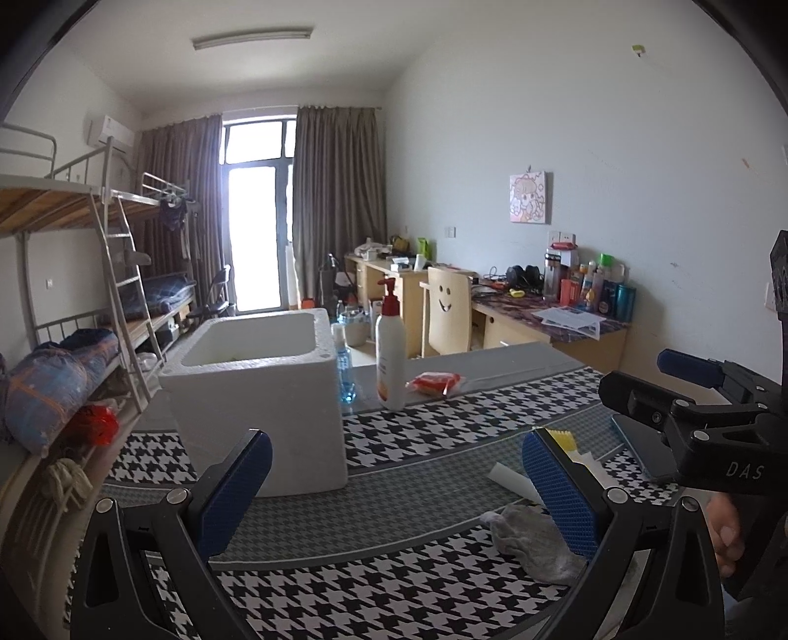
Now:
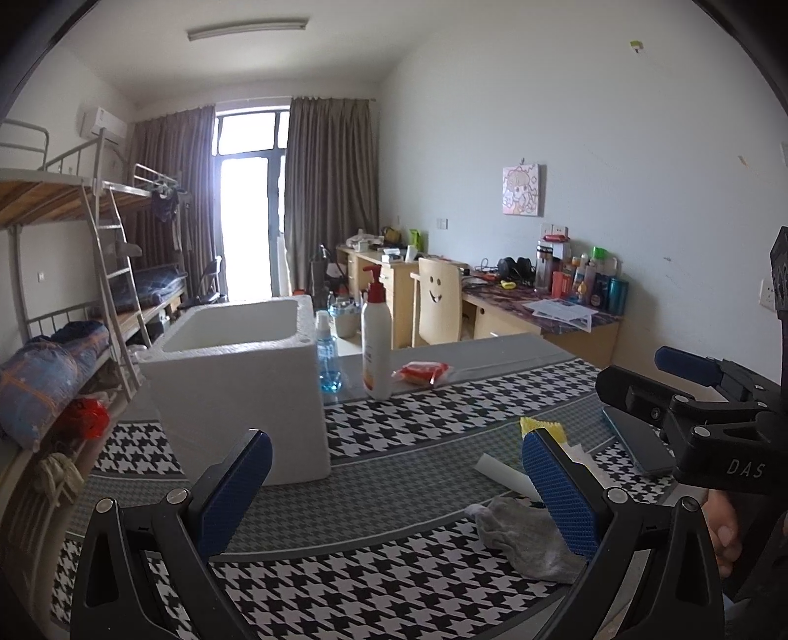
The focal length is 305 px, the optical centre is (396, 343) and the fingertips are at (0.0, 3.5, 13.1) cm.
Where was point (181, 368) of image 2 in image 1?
[201, 382]
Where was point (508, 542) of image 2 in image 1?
[521, 548]
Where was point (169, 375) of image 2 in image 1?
[189, 388]
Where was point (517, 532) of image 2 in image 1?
[529, 538]
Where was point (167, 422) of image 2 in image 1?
[186, 433]
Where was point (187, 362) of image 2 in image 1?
[208, 376]
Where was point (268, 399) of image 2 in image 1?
[288, 412]
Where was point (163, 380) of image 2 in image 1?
[183, 393]
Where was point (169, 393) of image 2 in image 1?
[188, 405]
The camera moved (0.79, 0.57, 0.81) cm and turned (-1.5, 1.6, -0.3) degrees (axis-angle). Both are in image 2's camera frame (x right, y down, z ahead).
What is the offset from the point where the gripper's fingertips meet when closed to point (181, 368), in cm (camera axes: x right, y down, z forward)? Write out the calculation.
In image 1: (201, 382)
Lens distortion: too large to triangulate
Depth: about 20.3 cm
Right of the camera: about -17.6 cm
Down from the camera: about 2.1 cm
Offset = (right, down, depth) - fingertips = (-17.6, 2.1, 20.3) - (0.0, 3.5, 13.1) = (-17.6, -1.4, 7.2) cm
Would closing now pinch that exact spot? no
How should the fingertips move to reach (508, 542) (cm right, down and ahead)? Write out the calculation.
In image 1: (521, 548)
Lens distortion: too large to triangulate
Depth: about 20.8 cm
Right of the camera: about 9.7 cm
Down from the camera: about 17.2 cm
Offset = (right, down, depth) - fingertips = (9.7, 17.2, 20.8) - (0.0, 3.5, 13.1) = (9.7, 13.7, 7.7) cm
Would closing now pinch that exact spot? no
